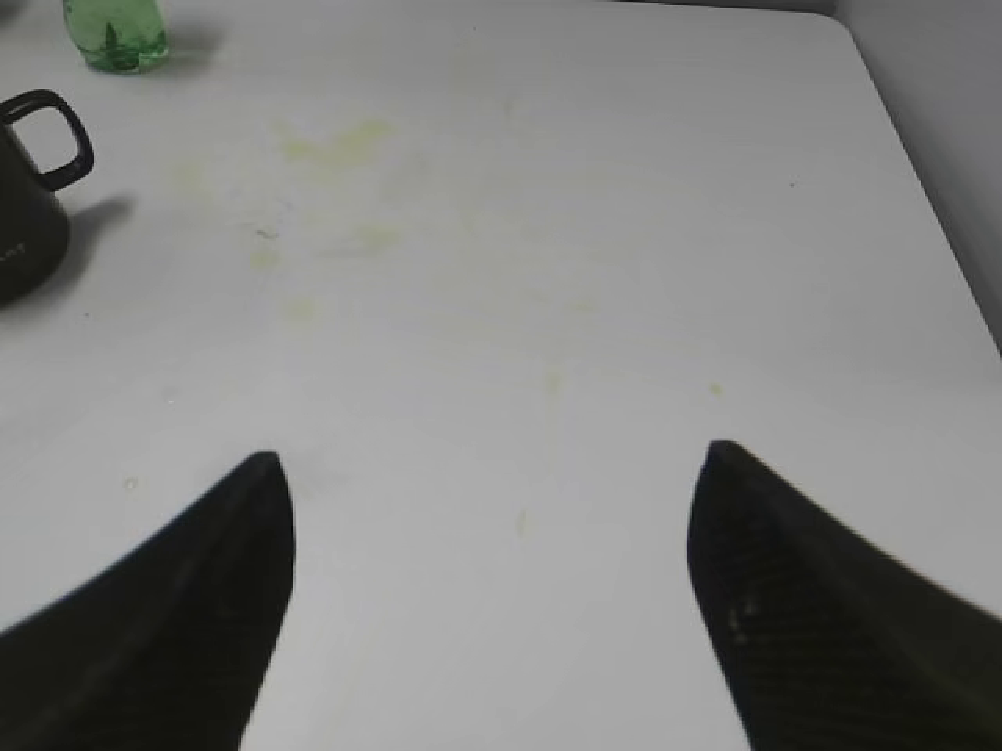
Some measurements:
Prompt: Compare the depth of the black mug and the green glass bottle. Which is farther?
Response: The green glass bottle

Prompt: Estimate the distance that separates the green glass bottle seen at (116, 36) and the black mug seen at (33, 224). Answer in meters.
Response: 0.194m

